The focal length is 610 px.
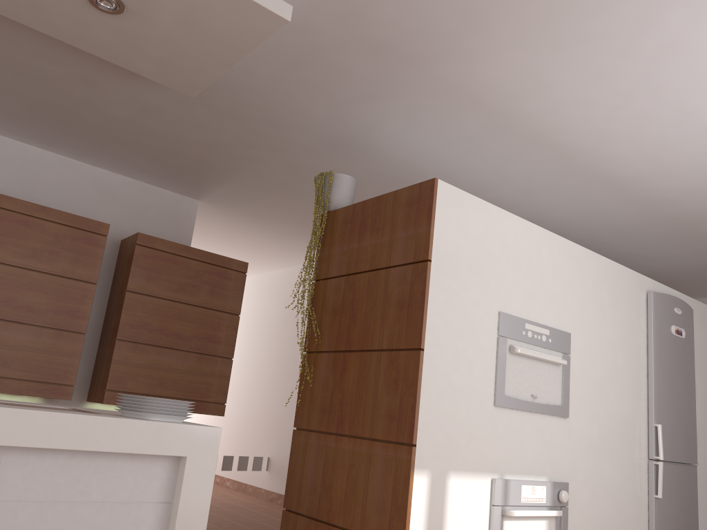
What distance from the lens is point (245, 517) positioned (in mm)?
5092

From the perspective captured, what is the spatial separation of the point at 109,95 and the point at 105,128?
18.9 inches

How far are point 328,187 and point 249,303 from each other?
435 cm

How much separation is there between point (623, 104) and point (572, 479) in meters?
1.93

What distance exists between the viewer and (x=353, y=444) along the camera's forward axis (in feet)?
9.27

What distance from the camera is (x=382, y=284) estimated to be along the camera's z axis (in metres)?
2.95

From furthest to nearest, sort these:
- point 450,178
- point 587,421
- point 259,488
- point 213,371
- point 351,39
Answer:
1. point 259,488
2. point 213,371
3. point 450,178
4. point 587,421
5. point 351,39

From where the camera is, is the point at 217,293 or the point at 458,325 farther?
the point at 217,293

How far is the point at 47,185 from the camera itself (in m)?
4.36

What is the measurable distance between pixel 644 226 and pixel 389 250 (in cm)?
252

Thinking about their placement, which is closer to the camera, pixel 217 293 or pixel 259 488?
pixel 217 293

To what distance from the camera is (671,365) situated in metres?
3.94

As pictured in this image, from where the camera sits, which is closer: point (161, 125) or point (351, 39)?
point (351, 39)

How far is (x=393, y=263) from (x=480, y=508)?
118cm

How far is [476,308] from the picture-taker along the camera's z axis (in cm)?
290

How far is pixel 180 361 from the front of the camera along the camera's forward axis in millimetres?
4430

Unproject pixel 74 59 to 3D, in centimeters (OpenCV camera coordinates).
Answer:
(-143, -105, 314)

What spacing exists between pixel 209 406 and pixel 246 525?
104 centimetres

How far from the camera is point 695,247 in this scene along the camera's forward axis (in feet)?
15.9

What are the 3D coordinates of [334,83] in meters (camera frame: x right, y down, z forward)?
(-0.10, -0.91, 3.09)

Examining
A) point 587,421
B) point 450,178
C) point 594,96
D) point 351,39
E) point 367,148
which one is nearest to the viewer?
point 351,39

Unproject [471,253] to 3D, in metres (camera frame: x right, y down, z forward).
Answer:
(0.57, -0.05, 2.93)

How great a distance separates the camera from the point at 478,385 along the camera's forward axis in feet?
9.32
